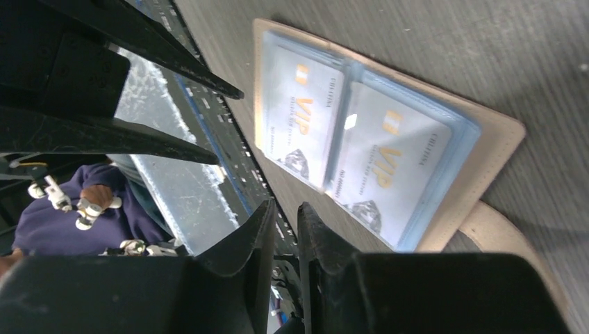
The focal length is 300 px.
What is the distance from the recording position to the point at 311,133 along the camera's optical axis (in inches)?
7.48

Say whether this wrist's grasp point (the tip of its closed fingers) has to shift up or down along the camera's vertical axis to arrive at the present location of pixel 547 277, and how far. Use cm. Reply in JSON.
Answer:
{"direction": "down", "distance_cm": 2.8}

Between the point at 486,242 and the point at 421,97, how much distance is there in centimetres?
7.7

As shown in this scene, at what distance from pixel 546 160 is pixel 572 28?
4.6 cm

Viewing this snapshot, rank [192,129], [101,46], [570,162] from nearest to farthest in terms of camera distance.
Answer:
[570,162] → [101,46] → [192,129]

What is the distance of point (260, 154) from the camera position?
10.75 inches

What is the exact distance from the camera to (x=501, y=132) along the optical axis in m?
0.117

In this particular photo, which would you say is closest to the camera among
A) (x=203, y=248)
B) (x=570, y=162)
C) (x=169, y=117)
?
(x=570, y=162)

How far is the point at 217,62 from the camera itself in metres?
0.260

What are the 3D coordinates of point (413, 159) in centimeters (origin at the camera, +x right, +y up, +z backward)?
(6.0, 0.5, -14.7)

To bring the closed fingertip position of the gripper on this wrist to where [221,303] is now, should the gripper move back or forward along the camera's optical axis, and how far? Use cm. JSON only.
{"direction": "back", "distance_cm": 10.0}

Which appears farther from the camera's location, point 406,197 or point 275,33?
point 275,33

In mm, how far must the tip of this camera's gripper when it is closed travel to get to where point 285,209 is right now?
135

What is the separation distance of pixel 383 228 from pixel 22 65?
0.201 m

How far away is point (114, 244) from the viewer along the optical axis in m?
1.021

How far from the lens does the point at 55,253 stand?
1.018 m

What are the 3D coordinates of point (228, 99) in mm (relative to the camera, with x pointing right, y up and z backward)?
(-56, 64, -273)

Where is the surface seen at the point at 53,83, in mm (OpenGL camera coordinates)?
(-118, 43, -147)

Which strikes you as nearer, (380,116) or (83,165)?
(380,116)

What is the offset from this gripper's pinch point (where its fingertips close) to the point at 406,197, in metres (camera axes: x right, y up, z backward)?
(0.064, 0.004, -0.010)

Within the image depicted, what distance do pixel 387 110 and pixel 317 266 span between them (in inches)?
4.05

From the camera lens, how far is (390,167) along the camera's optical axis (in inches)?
6.26

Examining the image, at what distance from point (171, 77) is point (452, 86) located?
11.84 inches

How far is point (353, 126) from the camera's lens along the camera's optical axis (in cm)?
16.5

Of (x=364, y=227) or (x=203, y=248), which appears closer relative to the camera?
(x=364, y=227)

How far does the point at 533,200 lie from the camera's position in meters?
0.122

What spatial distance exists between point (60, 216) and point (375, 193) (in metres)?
1.216
